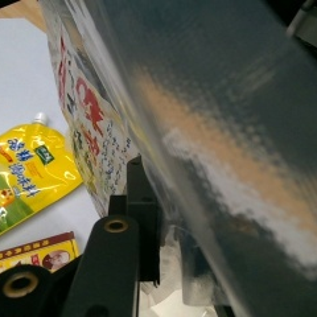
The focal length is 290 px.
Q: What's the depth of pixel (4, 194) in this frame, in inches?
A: 14.5 in
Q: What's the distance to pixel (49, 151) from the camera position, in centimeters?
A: 42.4 cm
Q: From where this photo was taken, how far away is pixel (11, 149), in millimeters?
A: 408 mm
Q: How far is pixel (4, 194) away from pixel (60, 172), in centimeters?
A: 8.0 cm
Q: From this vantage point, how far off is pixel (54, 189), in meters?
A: 0.392 m
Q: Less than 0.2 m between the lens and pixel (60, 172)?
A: No
